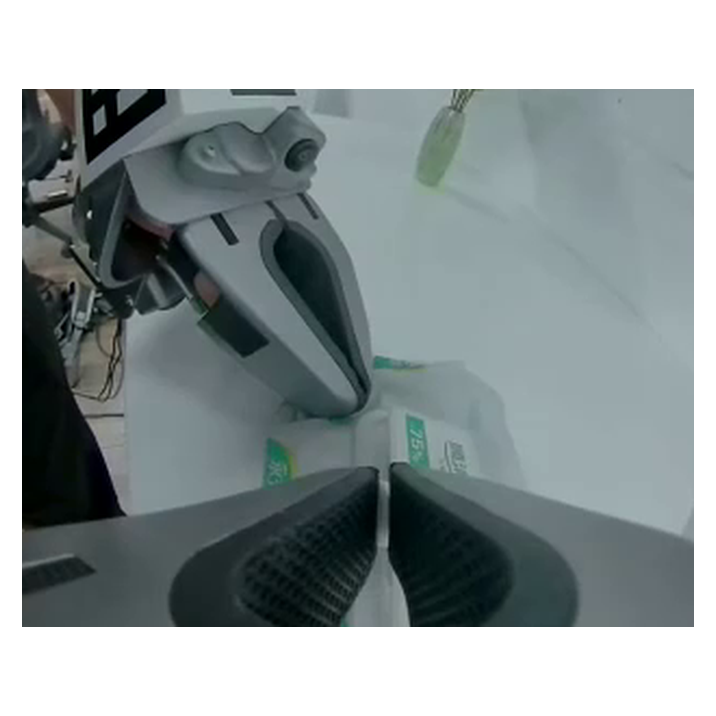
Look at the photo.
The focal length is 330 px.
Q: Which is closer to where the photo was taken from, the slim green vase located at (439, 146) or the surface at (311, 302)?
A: the surface at (311, 302)
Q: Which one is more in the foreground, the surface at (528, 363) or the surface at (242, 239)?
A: the surface at (242, 239)
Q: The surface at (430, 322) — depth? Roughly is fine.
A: 31 cm
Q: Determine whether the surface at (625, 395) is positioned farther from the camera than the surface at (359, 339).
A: yes
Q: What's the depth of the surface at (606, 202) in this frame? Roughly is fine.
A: 43 cm
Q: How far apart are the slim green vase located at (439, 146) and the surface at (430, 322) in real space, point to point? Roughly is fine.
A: 39 cm
